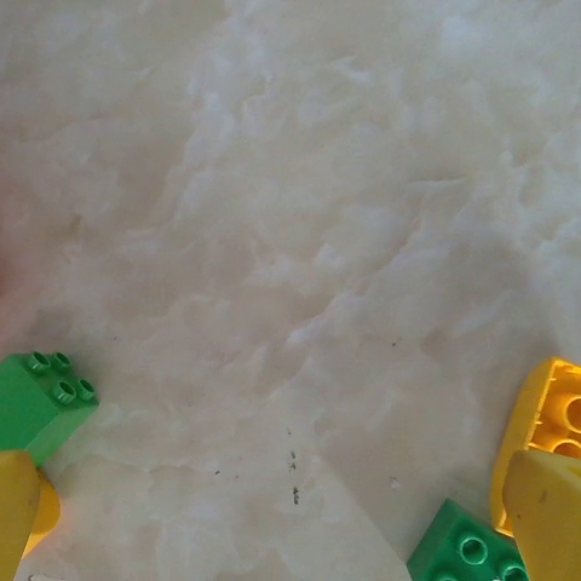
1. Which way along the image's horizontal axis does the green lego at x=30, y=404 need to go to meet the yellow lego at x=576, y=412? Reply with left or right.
right
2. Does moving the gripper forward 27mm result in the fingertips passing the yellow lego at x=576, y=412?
no
